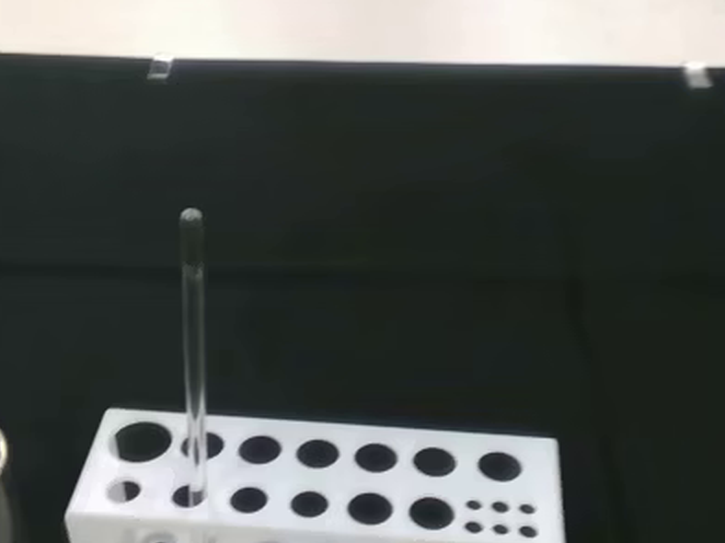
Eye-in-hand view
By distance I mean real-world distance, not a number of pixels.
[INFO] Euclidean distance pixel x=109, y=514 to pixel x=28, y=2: 206.3 cm
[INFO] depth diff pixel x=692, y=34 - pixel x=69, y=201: 140.7 cm
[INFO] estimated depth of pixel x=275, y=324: 75.7 cm
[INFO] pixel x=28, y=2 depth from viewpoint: 237.4 cm
